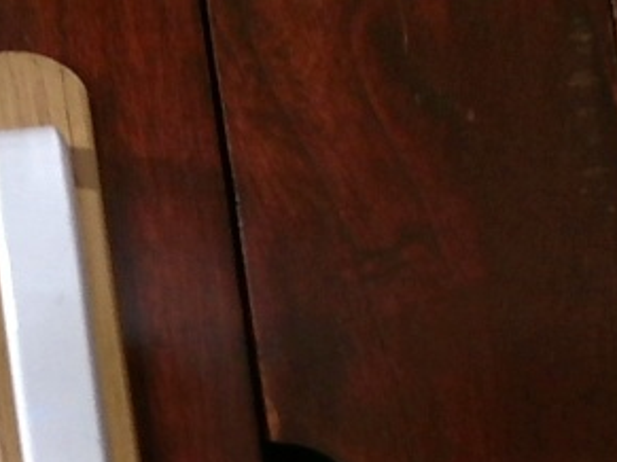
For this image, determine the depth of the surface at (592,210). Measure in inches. It's about 8.0 in away.
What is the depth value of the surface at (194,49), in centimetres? Its depth is about 18.2 cm.
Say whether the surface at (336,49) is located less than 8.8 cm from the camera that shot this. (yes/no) no
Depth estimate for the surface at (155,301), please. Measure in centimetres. That's 17.1 cm.
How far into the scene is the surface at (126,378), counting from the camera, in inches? It's roughly 6.4 in from the lens.
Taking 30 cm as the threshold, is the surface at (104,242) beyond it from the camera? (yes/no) no
